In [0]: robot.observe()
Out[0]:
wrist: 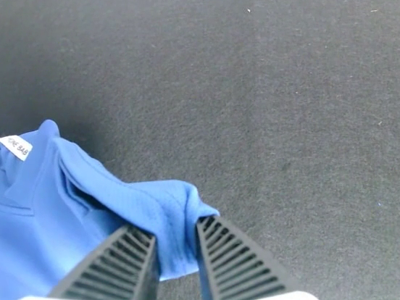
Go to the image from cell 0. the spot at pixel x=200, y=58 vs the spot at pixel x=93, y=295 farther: spot at pixel x=200, y=58
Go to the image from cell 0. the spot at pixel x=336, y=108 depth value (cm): 26.6
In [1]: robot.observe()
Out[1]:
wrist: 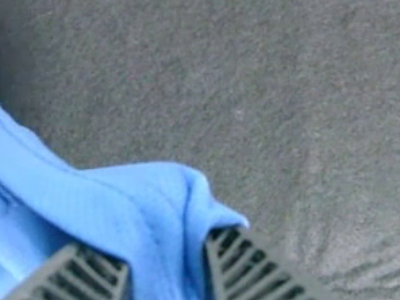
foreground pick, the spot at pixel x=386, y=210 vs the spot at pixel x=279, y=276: spot at pixel x=279, y=276
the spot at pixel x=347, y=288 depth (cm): 27.1
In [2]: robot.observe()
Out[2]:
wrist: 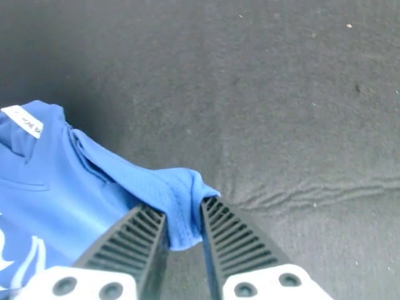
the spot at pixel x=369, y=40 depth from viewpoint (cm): 26.6
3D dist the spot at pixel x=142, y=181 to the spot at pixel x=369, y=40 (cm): 26.0
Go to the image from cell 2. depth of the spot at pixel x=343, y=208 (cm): 26.3
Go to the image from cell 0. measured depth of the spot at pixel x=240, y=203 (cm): 24.9
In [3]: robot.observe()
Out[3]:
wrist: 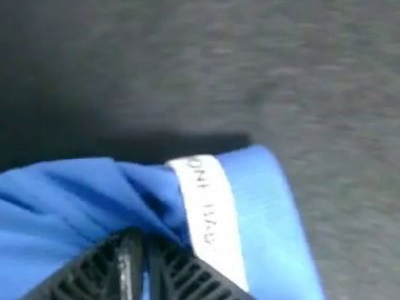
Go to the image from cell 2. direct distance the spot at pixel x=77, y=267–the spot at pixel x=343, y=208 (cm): 25.0
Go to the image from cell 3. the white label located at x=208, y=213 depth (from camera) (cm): 12.9
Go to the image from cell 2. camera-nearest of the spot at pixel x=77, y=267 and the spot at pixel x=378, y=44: spot at pixel x=77, y=267
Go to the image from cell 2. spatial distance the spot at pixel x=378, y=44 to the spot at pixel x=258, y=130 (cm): 13.8
